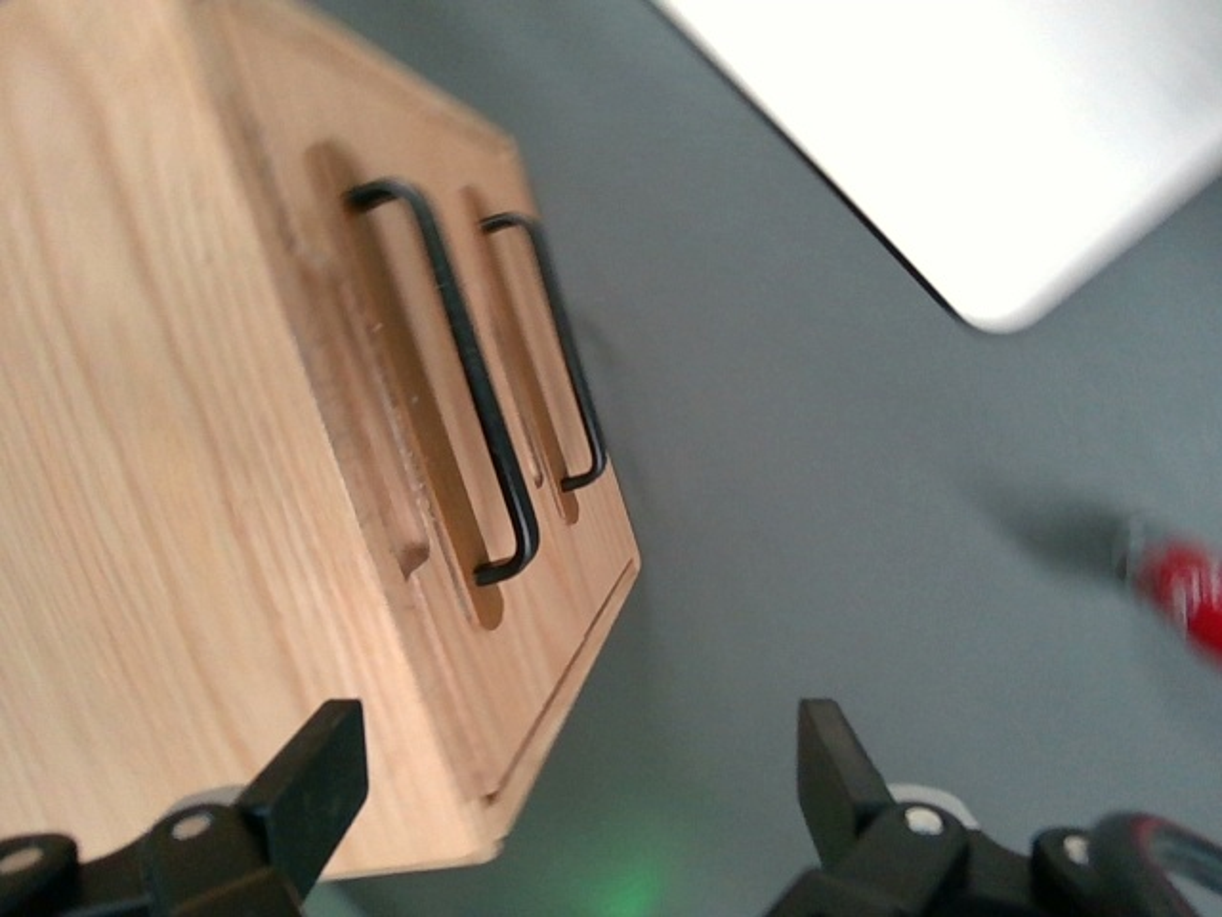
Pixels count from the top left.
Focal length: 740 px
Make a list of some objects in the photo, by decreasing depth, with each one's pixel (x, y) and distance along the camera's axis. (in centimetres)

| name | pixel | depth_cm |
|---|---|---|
| silver laptop | [1007, 151] | 47.8 |
| red bottle | [1180, 577] | 45.9 |
| wooden cabinet | [293, 417] | 23.6 |

